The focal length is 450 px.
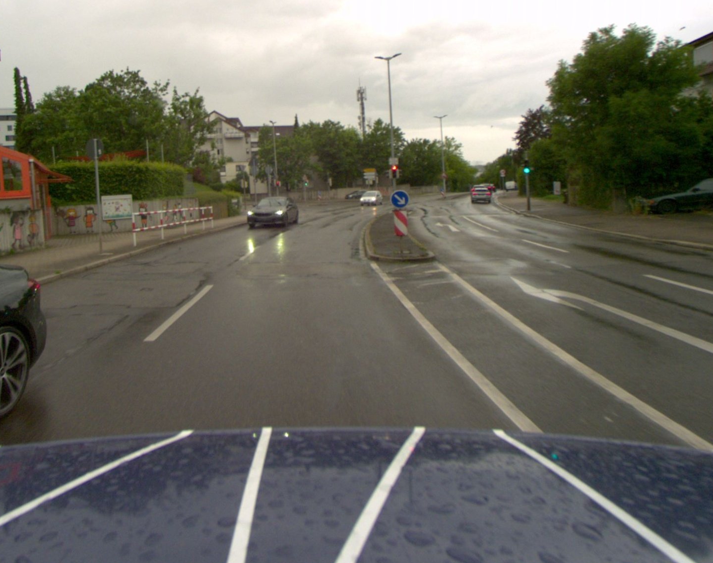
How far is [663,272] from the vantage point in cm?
961

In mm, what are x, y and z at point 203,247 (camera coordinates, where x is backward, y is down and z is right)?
(-14250, -1079, -5135)

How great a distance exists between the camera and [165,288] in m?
8.03

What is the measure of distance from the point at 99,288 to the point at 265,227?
14.0 m

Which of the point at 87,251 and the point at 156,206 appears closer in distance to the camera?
the point at 87,251

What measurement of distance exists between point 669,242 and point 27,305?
15444 millimetres

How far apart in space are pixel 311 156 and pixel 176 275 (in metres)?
66.1

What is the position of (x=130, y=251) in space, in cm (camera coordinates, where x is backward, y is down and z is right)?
(-1217, -78, -664)

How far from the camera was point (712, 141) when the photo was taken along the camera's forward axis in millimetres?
22233

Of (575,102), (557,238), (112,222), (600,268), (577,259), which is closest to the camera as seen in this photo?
(600,268)

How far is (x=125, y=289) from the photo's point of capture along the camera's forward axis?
789cm

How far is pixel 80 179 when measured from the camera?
17.8 m

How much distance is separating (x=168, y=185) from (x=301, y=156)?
5088 cm

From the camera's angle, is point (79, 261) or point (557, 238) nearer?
point (79, 261)

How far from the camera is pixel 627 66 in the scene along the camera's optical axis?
20.2 m

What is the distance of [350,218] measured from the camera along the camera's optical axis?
25.6 m

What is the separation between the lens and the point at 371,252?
11430 millimetres

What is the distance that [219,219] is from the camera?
2767 cm

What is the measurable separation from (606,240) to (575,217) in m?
8.00

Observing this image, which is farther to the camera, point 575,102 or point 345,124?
point 345,124

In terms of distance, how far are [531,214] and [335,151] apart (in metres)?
52.5

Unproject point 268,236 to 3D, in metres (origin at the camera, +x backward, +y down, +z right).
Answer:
(-21.25, -2.14, -4.42)

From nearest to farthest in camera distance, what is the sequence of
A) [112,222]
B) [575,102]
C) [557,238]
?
[557,238] < [112,222] < [575,102]
